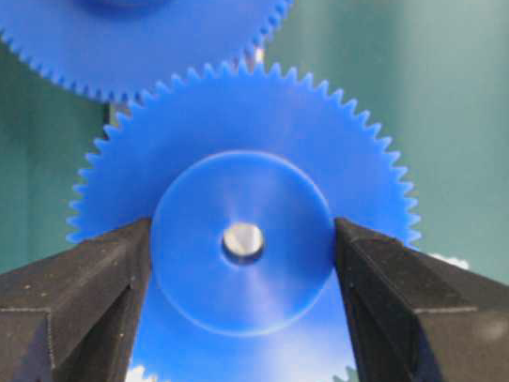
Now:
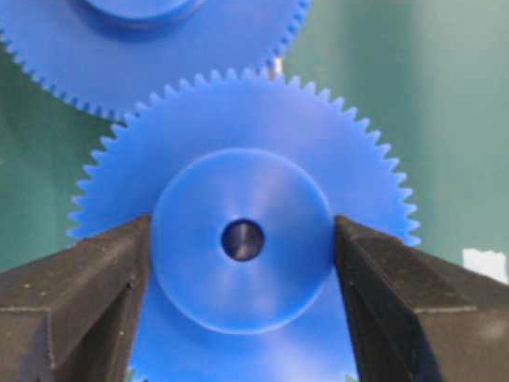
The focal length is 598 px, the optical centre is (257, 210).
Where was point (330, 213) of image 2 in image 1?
moved
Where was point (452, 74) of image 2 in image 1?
hidden
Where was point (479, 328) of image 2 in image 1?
on the gripper
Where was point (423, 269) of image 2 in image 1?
on the gripper
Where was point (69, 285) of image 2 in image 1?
on the gripper
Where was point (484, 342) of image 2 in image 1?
on the gripper
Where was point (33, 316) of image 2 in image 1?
on the gripper
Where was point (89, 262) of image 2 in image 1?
on the gripper
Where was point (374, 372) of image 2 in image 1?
on the gripper
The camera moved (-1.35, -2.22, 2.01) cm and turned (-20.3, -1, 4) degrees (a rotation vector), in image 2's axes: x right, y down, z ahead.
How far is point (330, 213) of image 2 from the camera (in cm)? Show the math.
Same point in image 1: it moved, so can't triangulate
Depth by eye ~ 15.4 cm
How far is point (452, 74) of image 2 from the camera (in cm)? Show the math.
Same point in image 1: hidden, so can't triangulate
Depth by eye ~ 21.6 cm
